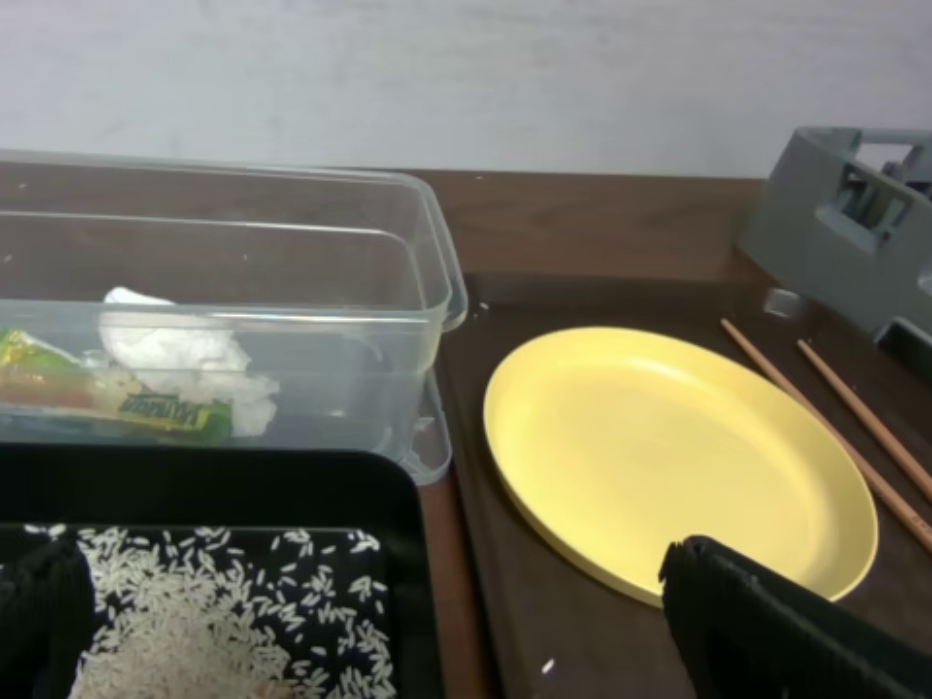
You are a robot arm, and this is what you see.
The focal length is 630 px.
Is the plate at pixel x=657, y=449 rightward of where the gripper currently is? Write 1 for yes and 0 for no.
1
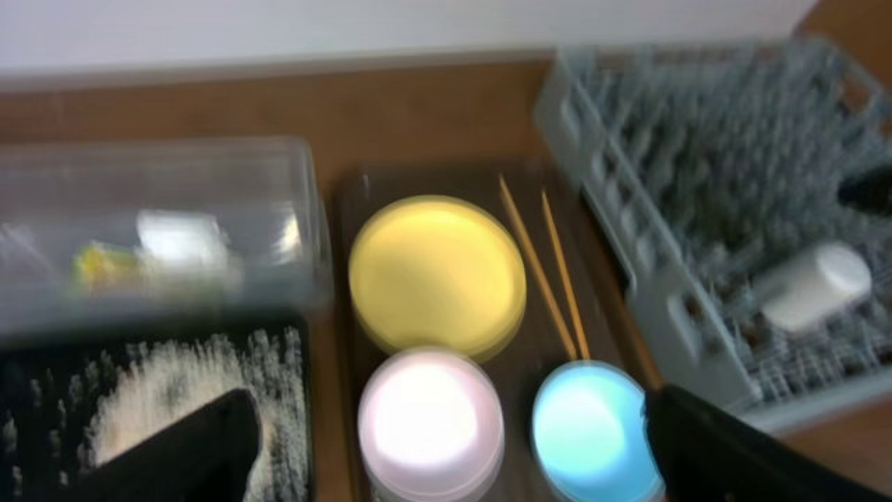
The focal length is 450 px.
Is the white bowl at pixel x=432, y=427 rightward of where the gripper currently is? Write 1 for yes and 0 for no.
0
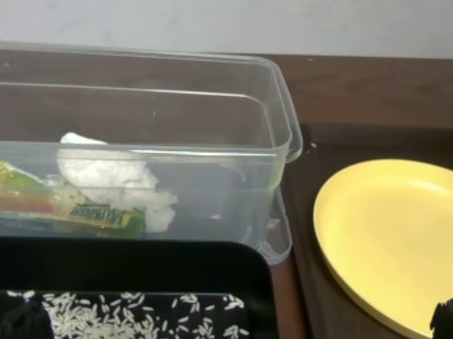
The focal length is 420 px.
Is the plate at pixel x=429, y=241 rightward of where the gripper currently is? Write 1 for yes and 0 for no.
1
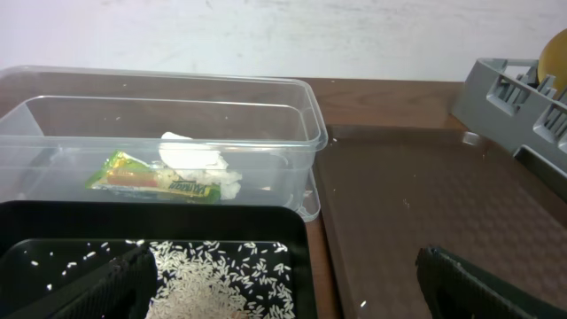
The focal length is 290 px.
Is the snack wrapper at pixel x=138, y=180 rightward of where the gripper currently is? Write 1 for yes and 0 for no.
0
